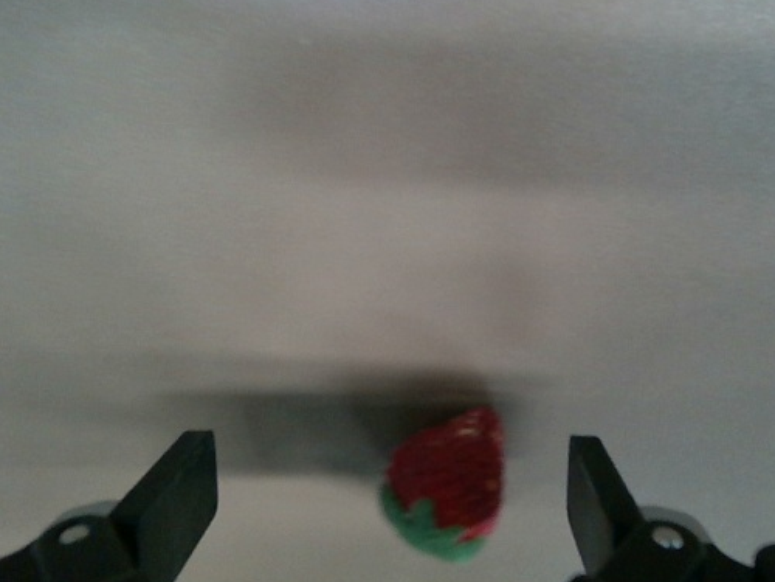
Right or left: which way to slide the gripper toward the strawberry? -> Right
